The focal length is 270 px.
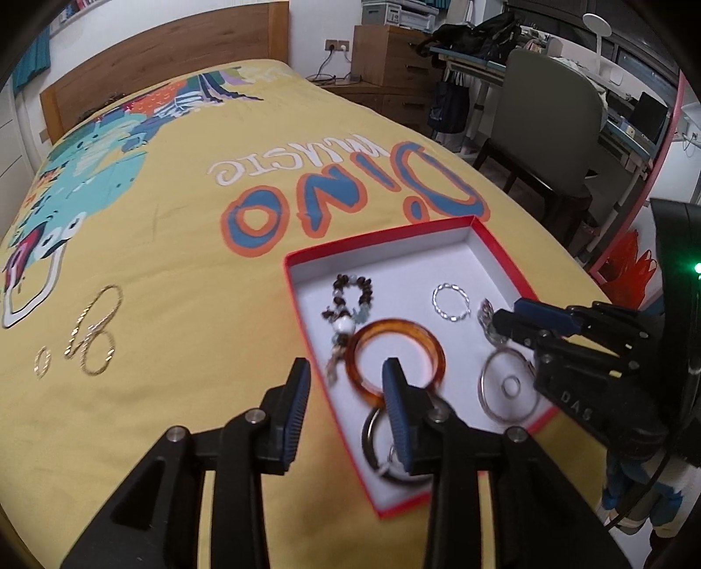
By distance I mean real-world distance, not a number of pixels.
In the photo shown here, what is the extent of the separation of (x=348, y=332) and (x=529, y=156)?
0.95 meters

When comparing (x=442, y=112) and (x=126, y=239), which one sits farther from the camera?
(x=442, y=112)

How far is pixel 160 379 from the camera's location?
176 millimetres

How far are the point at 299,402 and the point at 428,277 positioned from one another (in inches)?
7.72

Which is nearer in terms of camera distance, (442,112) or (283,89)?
(283,89)

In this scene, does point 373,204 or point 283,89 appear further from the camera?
point 283,89

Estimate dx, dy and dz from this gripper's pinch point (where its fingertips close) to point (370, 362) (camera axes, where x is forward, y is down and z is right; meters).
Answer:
(0.074, 0.018, 0.019)

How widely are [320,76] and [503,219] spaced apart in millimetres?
1658

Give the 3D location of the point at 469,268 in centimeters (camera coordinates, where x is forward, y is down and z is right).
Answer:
(26.6, -2.8, 13.1)

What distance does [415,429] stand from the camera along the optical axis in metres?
0.07

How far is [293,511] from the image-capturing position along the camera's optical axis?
0.446ft

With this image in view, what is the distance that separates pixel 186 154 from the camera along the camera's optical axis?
405mm

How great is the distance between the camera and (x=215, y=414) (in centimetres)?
16.9

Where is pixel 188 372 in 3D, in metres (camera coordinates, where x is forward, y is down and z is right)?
(0.183, 0.062, -0.128)

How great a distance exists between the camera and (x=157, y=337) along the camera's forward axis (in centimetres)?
19.5

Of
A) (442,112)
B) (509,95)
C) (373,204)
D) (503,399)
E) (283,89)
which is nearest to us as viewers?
(503,399)

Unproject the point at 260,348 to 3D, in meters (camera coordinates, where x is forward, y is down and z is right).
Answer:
(0.203, 0.042, -0.068)

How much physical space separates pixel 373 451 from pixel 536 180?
0.96 meters

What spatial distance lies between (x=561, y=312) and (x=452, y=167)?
36.0 centimetres

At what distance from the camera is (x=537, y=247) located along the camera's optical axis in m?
0.31

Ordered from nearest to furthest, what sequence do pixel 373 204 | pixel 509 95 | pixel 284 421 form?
1. pixel 284 421
2. pixel 373 204
3. pixel 509 95

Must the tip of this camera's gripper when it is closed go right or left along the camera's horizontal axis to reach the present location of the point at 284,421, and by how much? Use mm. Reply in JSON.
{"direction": "left", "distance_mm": 20}

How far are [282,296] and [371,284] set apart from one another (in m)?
0.08

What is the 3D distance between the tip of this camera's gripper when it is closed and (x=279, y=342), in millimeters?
94

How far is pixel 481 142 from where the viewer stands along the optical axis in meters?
1.46

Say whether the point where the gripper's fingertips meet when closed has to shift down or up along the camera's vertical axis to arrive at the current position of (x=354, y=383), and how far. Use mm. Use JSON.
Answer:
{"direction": "down", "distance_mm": 28}

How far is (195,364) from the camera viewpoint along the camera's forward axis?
18.8 centimetres
